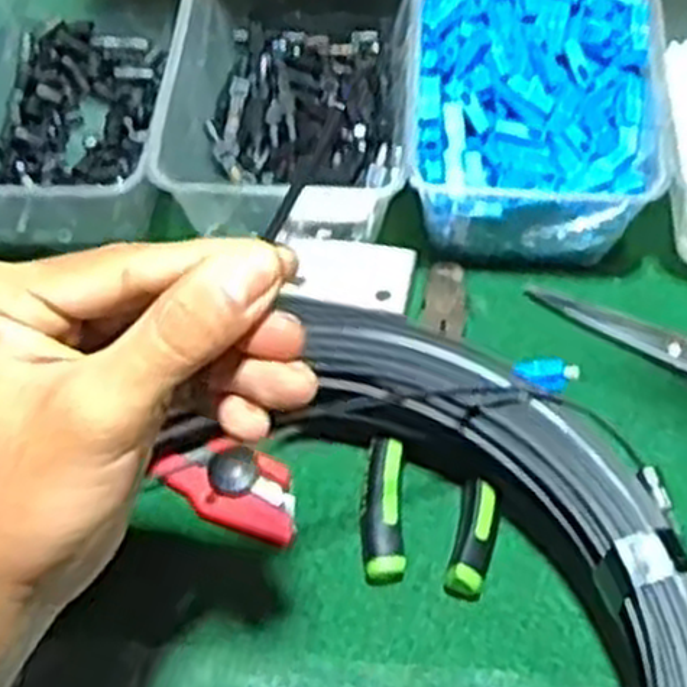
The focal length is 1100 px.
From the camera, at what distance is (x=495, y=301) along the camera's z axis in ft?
1.73

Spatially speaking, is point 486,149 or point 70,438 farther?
point 486,149

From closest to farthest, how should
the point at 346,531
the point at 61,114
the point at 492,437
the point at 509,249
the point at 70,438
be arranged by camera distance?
the point at 70,438 → the point at 492,437 → the point at 346,531 → the point at 509,249 → the point at 61,114

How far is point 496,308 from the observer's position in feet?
1.72

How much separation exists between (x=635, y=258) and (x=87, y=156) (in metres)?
0.29

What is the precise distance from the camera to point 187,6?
1.794ft

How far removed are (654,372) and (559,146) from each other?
0.11 metres

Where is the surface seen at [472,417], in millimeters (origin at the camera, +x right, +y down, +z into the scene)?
(50, 28, 431)

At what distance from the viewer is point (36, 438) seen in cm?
27.7

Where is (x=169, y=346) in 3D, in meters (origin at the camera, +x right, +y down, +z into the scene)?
(-0.044, 0.000, 0.278)

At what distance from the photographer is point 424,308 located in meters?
0.51

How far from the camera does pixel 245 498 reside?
1.544 ft

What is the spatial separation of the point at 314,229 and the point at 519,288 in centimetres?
10.3

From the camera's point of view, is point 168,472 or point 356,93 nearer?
point 168,472

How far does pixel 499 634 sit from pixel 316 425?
110 millimetres

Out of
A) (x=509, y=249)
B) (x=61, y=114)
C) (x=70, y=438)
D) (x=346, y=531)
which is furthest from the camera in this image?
(x=61, y=114)

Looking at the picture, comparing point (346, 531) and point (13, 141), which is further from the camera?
point (13, 141)

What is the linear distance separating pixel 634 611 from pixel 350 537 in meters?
0.13

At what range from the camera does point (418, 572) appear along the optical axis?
1.520 feet

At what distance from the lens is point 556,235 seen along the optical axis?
514 mm

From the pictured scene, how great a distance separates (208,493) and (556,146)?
0.749ft

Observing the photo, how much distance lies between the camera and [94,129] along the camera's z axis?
0.59m

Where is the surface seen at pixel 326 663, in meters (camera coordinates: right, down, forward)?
(-0.007, 0.123, 0.444)
